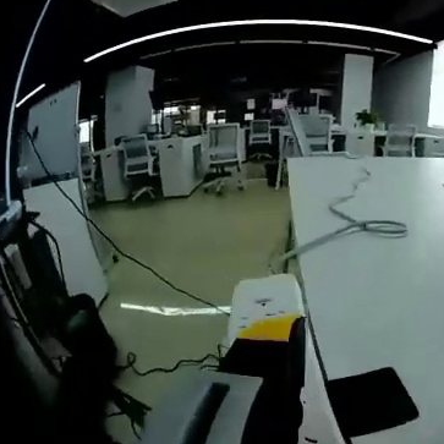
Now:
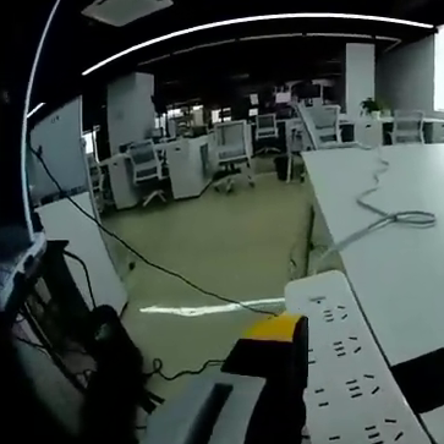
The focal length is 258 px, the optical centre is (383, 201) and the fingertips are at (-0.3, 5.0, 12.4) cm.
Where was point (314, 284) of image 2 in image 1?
[264, 286]
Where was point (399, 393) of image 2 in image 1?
[329, 411]
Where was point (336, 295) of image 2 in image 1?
[284, 299]
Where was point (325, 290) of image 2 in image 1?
[274, 293]
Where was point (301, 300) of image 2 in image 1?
[248, 301]
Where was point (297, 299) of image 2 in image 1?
[245, 299]
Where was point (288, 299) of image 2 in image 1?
[236, 300]
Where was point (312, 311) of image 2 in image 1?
[257, 313]
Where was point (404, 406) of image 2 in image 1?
[331, 426]
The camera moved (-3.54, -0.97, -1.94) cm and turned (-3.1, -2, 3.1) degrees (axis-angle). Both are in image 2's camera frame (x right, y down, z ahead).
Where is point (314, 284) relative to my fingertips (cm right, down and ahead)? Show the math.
In image 1: (264, 286)
Lens distortion: too large to triangulate
Depth ≈ 26.8 cm
Right of the camera ≈ -7.6 cm
Down from the camera ≈ 9.2 cm
From the fingertips = (right, down, depth) − fingertips = (-7.6, 9.2, 26.8) − (-0.3, 5.0, 12.4) = (-7.3, 4.2, 14.4) cm
Would the fingertips close on that exact spot? no
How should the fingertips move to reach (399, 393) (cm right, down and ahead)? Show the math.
In image 1: (329, 411)
Lens distortion: too large to triangulate
Depth ≈ 14.6 cm
Right of the camera ≈ 1.1 cm
Down from the camera ≈ 13.7 cm
From the fingertips = (right, down, depth) − fingertips = (1.1, 13.7, 14.6) − (-0.3, 5.0, 12.4) = (1.4, 8.7, 2.2) cm
Would the fingertips close on that exact spot? no
